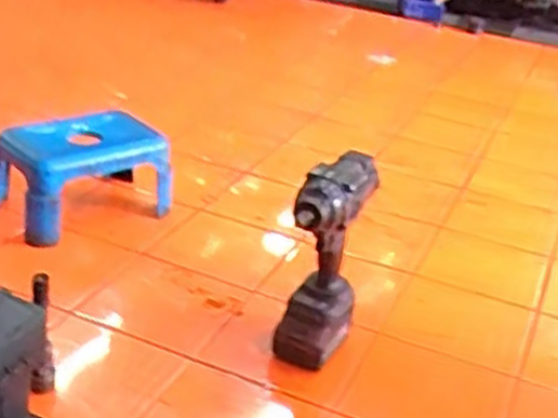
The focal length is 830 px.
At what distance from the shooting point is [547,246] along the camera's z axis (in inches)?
63.31

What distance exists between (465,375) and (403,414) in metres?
0.123

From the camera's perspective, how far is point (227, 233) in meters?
1.586

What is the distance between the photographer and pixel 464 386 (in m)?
1.250

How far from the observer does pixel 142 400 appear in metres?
1.067

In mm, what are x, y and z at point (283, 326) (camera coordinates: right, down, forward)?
(7, 163, 1150)

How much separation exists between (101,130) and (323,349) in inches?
25.44

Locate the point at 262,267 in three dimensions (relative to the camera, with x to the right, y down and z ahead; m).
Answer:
(-0.031, 0.109, 1.554)

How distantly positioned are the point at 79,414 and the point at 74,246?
1.534 feet

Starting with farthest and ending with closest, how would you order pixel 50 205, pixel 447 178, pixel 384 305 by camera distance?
pixel 447 178 → pixel 384 305 → pixel 50 205

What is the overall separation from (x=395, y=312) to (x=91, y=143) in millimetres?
621

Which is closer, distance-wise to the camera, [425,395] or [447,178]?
[425,395]

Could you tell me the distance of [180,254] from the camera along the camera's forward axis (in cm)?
162.8

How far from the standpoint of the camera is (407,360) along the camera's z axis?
4.153ft

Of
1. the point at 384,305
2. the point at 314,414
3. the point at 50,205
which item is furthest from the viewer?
the point at 384,305

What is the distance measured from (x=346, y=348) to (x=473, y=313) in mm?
256

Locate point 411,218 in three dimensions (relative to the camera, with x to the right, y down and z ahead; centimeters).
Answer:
(26.6, 2.0, 169.0)

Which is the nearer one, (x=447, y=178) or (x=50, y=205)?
(x=50, y=205)

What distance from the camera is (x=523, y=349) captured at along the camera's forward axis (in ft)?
4.594

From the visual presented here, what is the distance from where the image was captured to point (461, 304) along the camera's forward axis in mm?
1417

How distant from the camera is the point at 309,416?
1.111 metres

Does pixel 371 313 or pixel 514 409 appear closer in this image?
pixel 514 409

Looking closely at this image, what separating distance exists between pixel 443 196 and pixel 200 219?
20.37 inches
